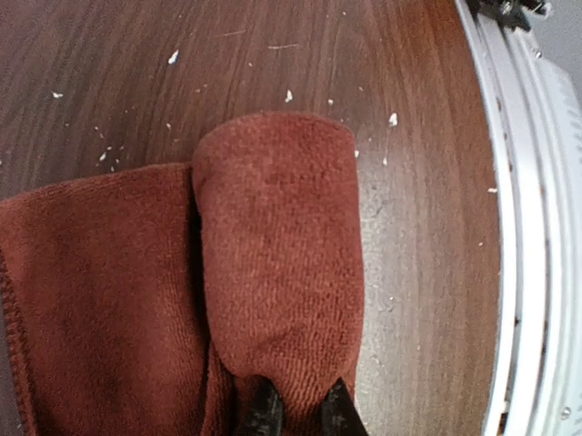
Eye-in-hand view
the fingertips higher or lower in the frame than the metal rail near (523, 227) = Lower.
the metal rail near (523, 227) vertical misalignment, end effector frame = It's 3 centimeters up in the gripper's frame.
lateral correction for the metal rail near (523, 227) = Right.
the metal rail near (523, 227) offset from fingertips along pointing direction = 7 centimeters.
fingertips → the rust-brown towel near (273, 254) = 5 centimeters.
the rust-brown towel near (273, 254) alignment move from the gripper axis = Left 1 centimeter, up 5 centimeters.
